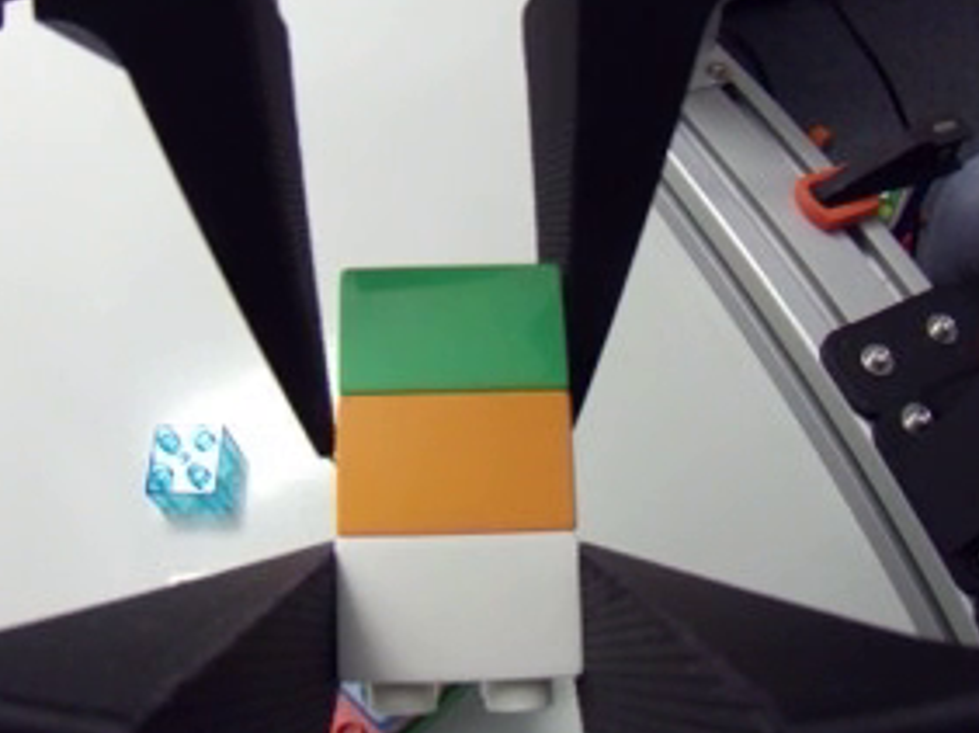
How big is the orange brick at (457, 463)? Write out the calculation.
Actual span ≈ 3.0 cm
Endpoints: (338, 463), (571, 463)
Apparent span = 571 - 338 = 233 px
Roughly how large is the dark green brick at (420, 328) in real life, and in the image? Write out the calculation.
Actual span ≈ 3.0 cm
Endpoints: (341, 328), (564, 328)
Apparent span = 564 - 341 = 223 px
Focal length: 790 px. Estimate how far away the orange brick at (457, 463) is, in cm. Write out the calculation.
Distance = focal length * actual span / apparent span = 790 * 3.0 / 233 = 10.2 cm
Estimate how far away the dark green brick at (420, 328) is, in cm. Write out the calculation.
Distance = focal length * actual span / apparent span = 790 * 3.0 / 223 = 10.6 cm
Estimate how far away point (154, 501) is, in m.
0.30
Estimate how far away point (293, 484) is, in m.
0.32
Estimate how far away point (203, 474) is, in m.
0.30
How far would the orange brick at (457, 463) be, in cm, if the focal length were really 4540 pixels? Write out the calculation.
Distance = focal length * actual span / apparent span = 4540 * 3.0 / 233 = 58.5 cm
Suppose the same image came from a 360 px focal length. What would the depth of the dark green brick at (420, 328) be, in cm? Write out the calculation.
Distance = focal length * actual span / apparent span = 360 * 3.0 / 223 = 4.8 cm
